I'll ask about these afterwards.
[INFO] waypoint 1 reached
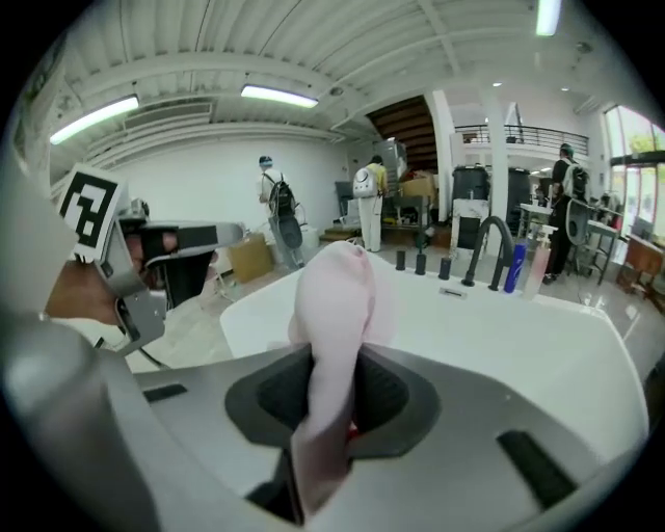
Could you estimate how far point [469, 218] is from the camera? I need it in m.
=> 1.61
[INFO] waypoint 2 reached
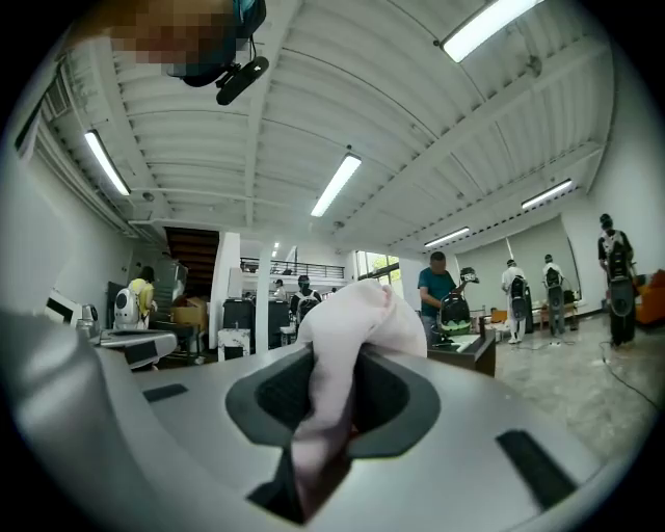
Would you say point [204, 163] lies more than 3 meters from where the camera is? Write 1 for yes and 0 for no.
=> 0
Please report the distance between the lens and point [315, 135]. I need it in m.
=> 1.42
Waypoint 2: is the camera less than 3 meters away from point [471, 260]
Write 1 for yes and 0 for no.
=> 0
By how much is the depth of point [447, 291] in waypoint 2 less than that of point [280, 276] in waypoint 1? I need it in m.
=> 0.78
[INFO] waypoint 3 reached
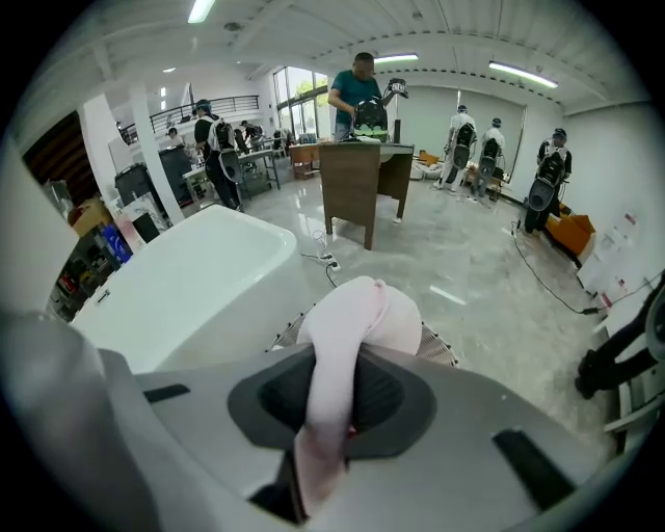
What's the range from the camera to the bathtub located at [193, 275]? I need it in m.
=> 0.63
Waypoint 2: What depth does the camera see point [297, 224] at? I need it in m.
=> 3.31
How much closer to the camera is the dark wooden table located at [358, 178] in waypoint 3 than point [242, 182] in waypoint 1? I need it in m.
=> 1.59
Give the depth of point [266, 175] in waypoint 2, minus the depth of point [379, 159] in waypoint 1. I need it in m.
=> -0.35
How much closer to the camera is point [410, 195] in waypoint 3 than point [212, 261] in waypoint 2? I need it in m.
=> 0.94
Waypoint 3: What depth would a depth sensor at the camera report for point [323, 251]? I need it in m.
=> 1.27
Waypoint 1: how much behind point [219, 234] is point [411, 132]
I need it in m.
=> 2.51
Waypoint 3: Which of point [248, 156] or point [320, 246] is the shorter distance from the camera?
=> point [320, 246]
